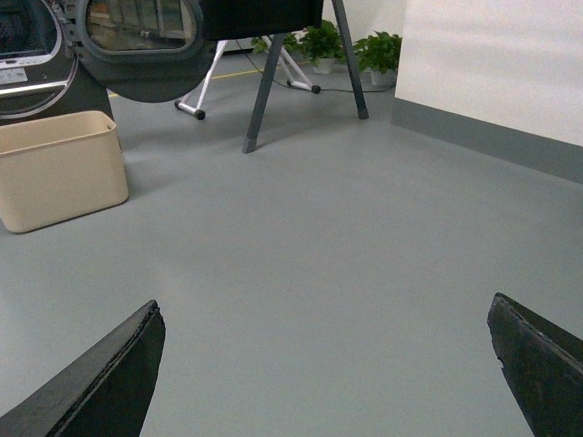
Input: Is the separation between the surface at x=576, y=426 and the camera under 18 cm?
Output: Yep.
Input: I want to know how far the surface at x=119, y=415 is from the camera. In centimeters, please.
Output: ~7.8 cm.
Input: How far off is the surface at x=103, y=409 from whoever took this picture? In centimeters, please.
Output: ~7.3 cm.
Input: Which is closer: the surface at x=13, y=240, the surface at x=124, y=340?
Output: The surface at x=124, y=340.
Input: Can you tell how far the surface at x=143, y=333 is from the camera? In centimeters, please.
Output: ~8.7 cm.
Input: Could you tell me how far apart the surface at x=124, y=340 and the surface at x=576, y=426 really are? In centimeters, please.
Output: ~8.9 cm.
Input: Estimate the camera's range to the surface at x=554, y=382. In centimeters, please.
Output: ~7.9 cm.
